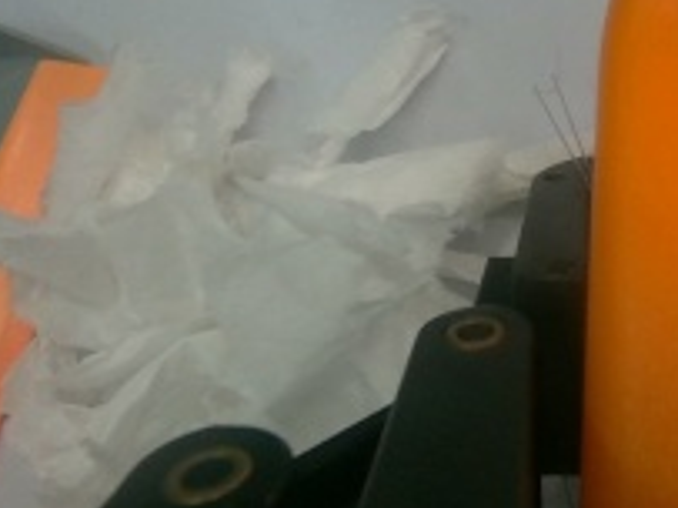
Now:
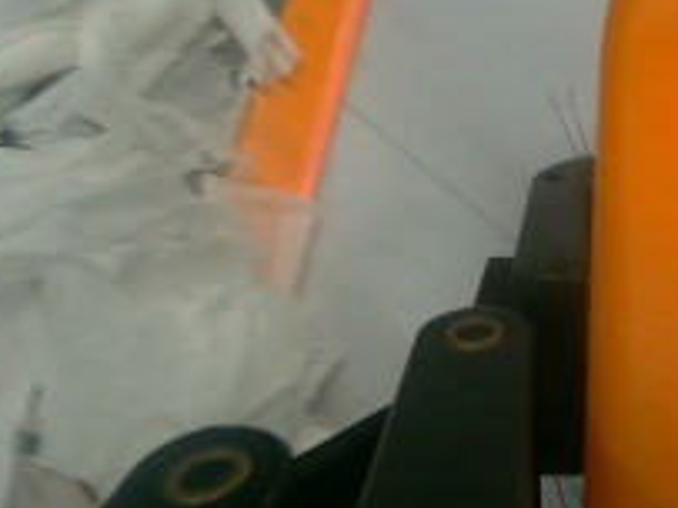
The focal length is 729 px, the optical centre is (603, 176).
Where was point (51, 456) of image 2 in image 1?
out of view
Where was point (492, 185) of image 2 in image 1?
hidden
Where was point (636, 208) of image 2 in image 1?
moved
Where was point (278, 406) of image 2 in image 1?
out of view
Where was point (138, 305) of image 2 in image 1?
out of view
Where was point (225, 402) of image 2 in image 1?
out of view
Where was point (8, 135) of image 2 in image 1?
out of view
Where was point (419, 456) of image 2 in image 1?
on the gripper
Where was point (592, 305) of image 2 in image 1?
on the gripper
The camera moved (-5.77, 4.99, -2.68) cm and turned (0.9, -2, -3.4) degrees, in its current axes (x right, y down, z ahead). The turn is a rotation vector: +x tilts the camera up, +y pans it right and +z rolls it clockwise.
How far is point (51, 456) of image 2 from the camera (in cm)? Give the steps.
Same point in image 1: out of view, so can't triangulate
Estimated depth ≈ 10.3 cm
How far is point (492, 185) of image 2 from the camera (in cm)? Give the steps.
Same point in image 1: hidden, so can't triangulate
Estimated depth ≈ 15.3 cm
